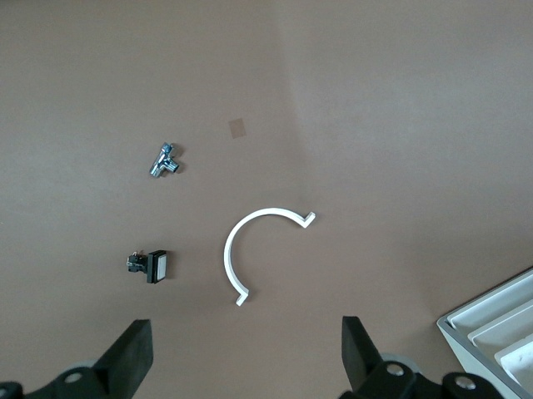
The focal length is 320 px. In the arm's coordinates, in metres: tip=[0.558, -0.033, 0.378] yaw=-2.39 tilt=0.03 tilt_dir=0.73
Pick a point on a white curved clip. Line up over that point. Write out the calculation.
White curved clip: pixel (271, 211)
Going straight down, the gripper lands at: (269, 220)
Gap right in the picture ≈ 0.002 m
Gap up in the picture ≈ 0.016 m
Picture right, in the arm's axes = (cos(yaw), sin(yaw)) = (cos(-2.39), sin(-2.39)) = (-0.731, -0.683)
Picture up, in the arm's axes = (-sin(yaw), cos(yaw)) = (0.683, -0.731)
Move = gap right * picture right + gap up * picture up = 0.002 * (-0.731, -0.683) + 0.016 * (0.683, -0.731) = (0.009, -0.013) m
Goal = tip + move = (0.558, -0.033) + (0.009, -0.013) = (0.567, -0.046) m
Length of the move = sqrt(0.009^2 + (-0.013)^2) = 0.016 m
Lined up to begin with (within 0.02 m)? 0.016 < 0.02, so yes
